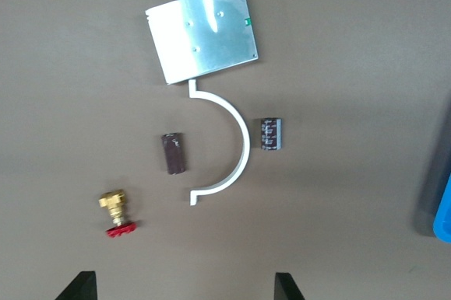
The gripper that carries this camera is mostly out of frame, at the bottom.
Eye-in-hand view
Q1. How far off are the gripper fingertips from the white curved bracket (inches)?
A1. about 12.8 inches

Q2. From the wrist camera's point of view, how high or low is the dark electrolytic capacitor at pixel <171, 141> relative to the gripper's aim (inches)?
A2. 3.5 inches up

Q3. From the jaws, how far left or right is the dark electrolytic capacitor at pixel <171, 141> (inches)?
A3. 1.6 inches to the left

